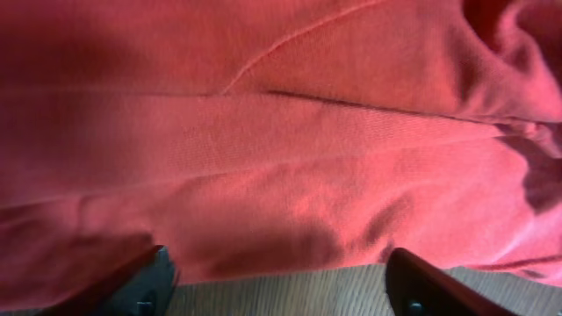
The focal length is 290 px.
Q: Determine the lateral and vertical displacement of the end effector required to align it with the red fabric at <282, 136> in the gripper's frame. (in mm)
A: right by 1 mm, then up by 38 mm
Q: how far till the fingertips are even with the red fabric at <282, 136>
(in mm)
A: 17 mm
